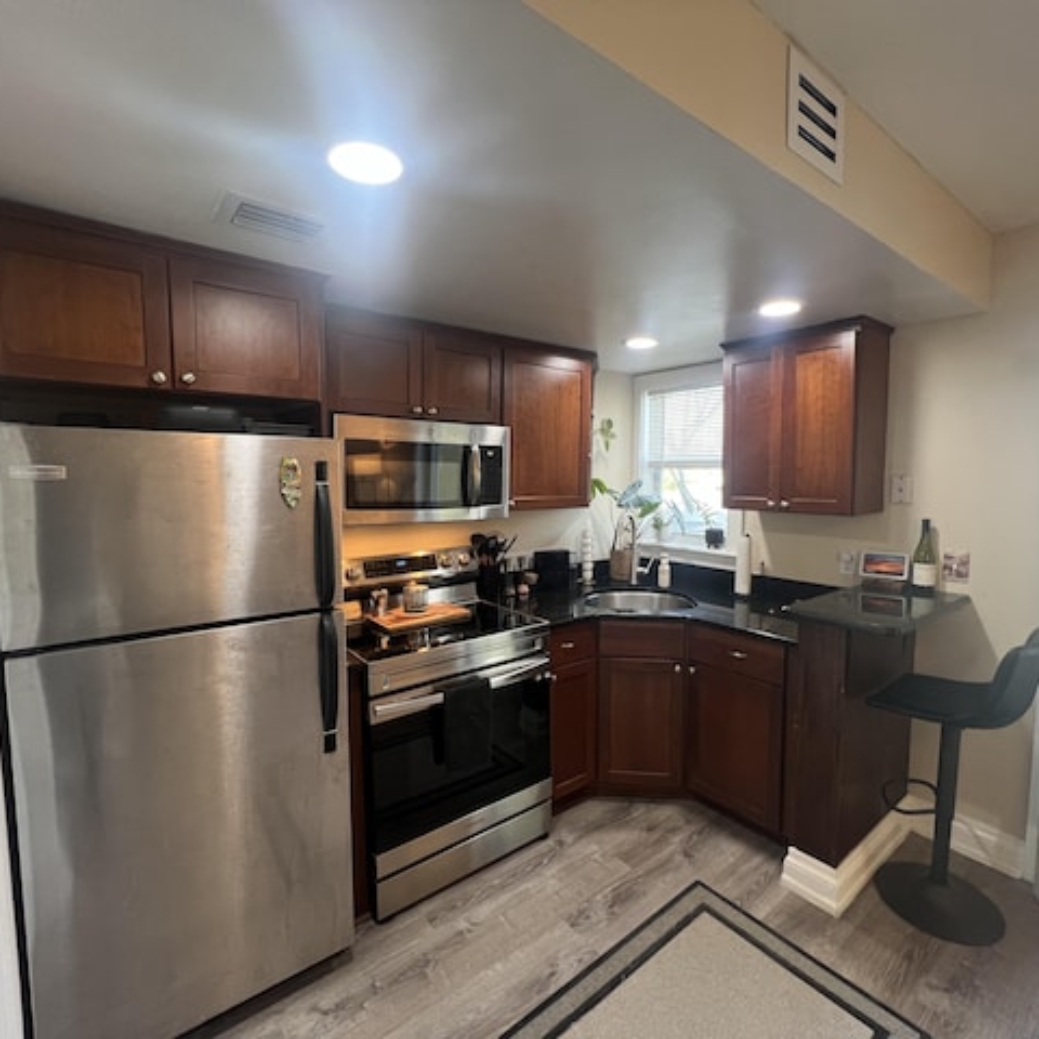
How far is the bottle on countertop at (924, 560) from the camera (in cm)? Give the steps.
Endpoints: (925, 517), (925, 594)
Actual size ≈ 32.8 cm
Size in the image = 594 - 517 = 77 px
Focal length ≈ 570 px
Depth = focal length * actual size / size in the image = 570 * 32.8 / 77 = 242.8 cm
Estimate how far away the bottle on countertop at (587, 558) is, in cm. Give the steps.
Endpoints: (586, 529), (587, 587)
Actual size ≈ 34.0 cm
Size in the image = sqrt((587 - 586)^2 + (587 - 529)^2) = 58 px
Depth = focal length * actual size / size in the image = 570 * 34.0 / 58 = 334.1 cm
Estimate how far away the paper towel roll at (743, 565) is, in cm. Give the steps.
Endpoints: (744, 534), (742, 597)
Actual size ≈ 33.4 cm
Size in the image = sqrt((744 - 742)^2 + (597 - 534)^2) = 63 px
Depth = focal length * actual size / size in the image = 570 * 33.4 / 63 = 302.2 cm
